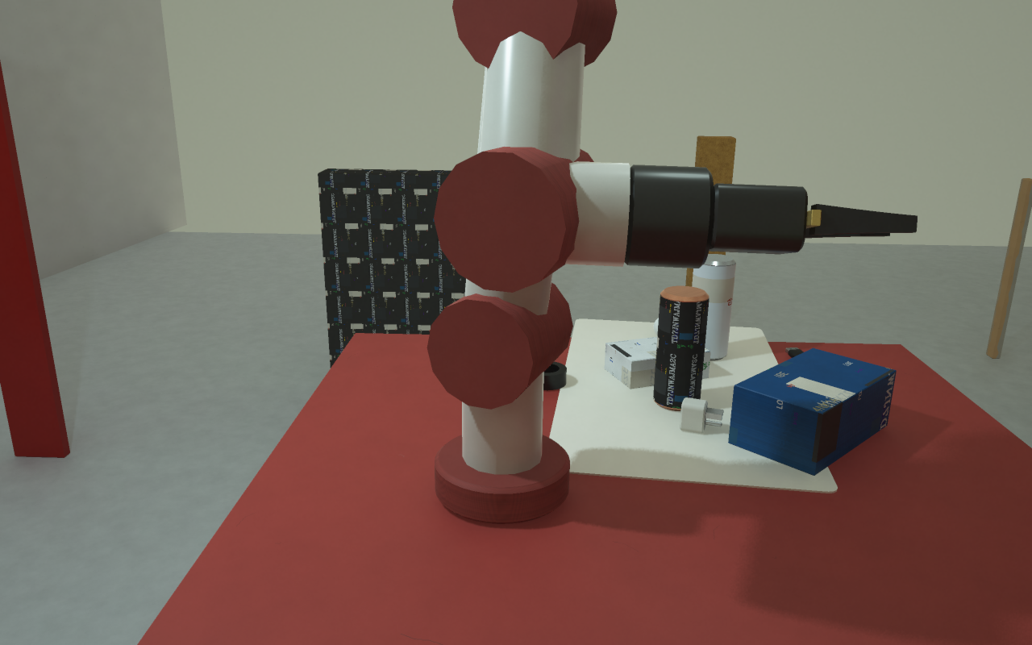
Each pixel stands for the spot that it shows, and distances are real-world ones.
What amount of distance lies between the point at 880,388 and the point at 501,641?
50.5 cm

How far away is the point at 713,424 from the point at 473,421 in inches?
11.61

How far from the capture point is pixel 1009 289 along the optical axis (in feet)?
10.491

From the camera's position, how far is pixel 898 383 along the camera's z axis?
0.995 m

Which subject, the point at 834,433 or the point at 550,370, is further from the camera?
the point at 550,370

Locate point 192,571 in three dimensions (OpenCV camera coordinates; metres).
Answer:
(-0.248, 0.191, 0.616)

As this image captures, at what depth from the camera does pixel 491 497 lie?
0.668 m

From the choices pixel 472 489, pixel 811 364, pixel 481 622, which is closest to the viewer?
pixel 481 622

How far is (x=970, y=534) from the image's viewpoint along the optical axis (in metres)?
0.676

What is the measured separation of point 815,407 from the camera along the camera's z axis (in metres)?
0.757

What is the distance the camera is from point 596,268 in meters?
4.679

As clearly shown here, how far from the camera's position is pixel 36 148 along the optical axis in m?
4.230

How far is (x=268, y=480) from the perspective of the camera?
749 millimetres

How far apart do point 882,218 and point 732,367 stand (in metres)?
0.534

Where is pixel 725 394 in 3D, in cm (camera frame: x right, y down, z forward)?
(24.8, 8.5, 95.1)

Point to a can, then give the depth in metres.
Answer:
[680,346], 0.876 metres

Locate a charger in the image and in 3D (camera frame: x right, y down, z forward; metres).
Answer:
(698, 415), at (0.191, 0.098, 0.841)

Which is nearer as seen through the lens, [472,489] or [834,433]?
[472,489]

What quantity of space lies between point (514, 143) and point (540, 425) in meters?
0.265
